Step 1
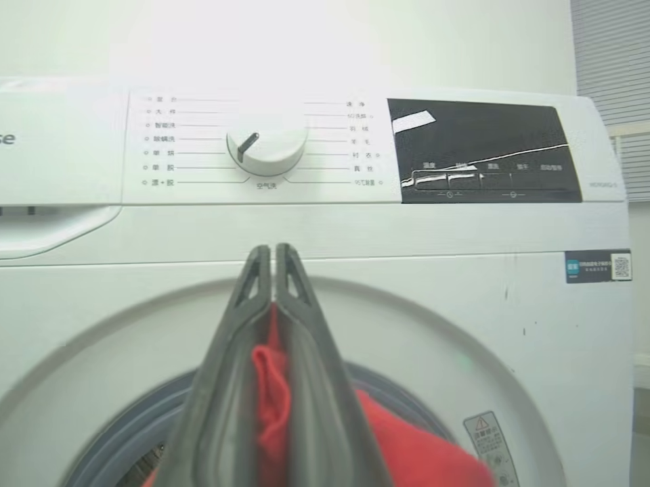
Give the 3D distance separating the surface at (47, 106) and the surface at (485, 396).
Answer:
~39.9 centimetres
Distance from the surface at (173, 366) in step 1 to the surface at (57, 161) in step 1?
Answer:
~16.5 centimetres
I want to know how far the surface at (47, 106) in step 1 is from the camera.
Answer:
~20.4 centimetres
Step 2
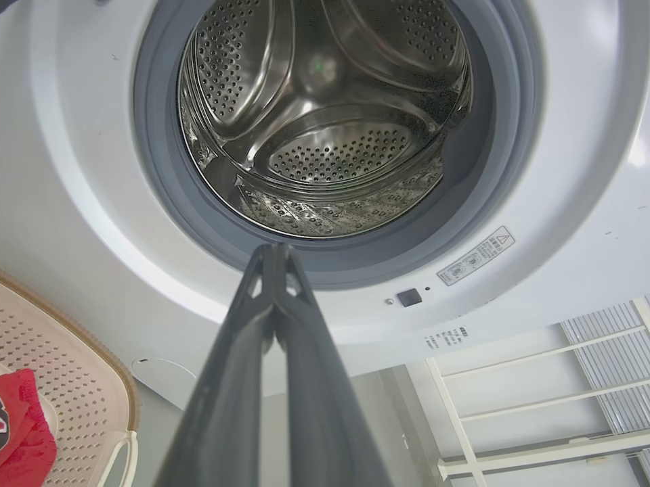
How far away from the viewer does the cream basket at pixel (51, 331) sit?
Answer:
~35.2 centimetres
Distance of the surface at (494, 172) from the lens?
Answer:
~31.2 centimetres
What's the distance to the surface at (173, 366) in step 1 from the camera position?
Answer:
~23.1 centimetres
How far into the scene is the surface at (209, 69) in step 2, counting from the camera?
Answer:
~61.1 centimetres
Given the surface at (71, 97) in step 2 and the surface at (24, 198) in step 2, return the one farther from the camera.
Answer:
the surface at (24, 198) in step 2
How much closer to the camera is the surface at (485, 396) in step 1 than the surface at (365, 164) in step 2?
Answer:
44.7 centimetres
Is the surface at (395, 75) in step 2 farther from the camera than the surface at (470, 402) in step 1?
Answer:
yep
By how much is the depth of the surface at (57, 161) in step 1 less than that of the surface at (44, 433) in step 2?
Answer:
16.3 centimetres
